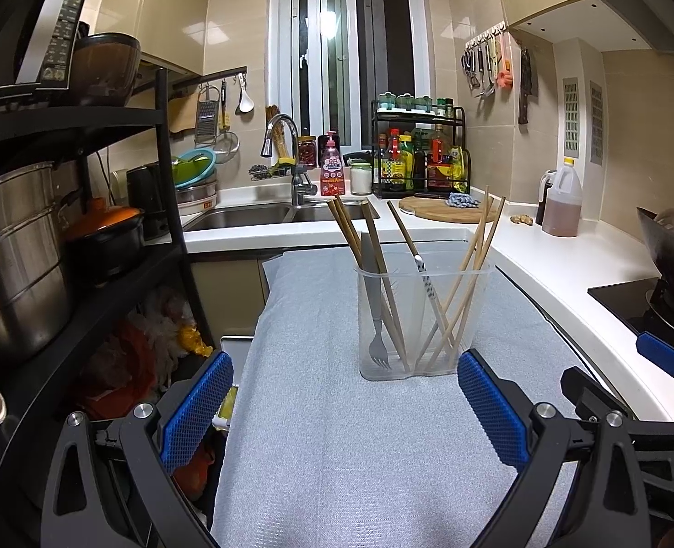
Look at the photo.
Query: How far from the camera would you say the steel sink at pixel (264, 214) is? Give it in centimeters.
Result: 113.2
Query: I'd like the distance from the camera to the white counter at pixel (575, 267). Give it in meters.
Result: 0.475
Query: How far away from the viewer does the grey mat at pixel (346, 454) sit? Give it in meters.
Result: 0.244
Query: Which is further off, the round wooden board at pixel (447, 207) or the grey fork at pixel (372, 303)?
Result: round wooden board
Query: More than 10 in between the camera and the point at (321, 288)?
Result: yes
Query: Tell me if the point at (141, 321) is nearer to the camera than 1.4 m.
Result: yes
